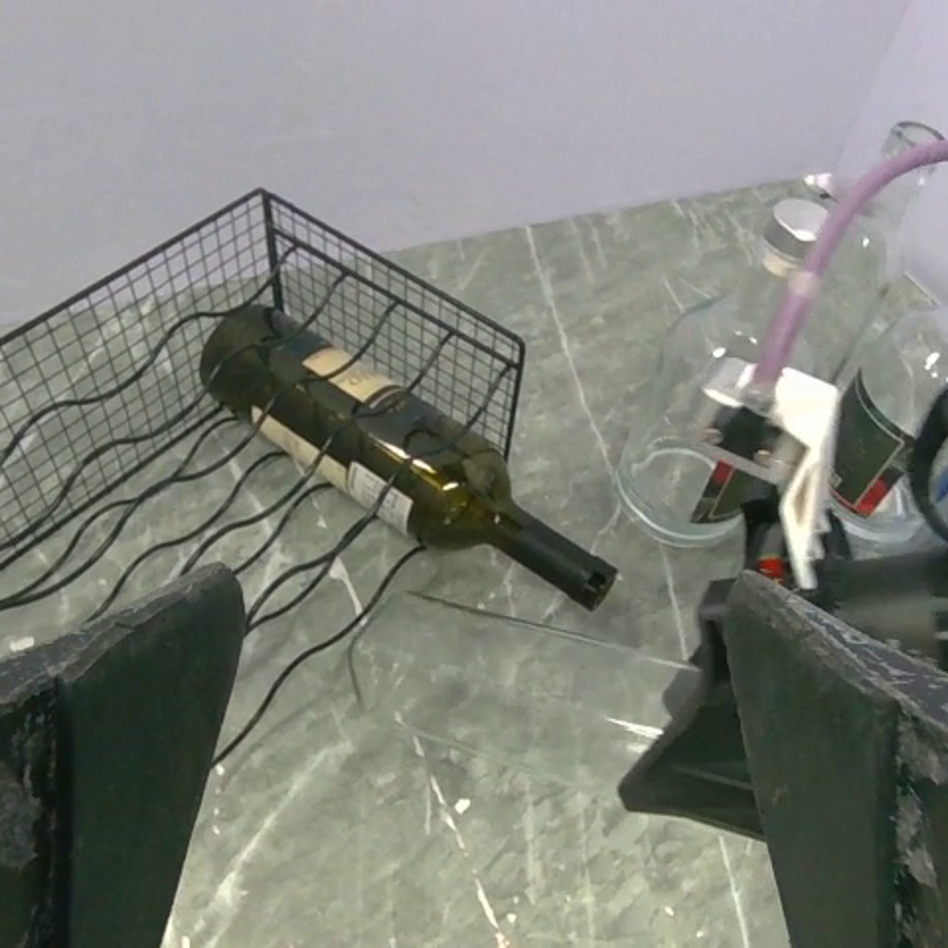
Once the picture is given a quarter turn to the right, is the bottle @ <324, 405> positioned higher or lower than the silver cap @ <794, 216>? Higher.
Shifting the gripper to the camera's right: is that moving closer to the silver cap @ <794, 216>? Yes.
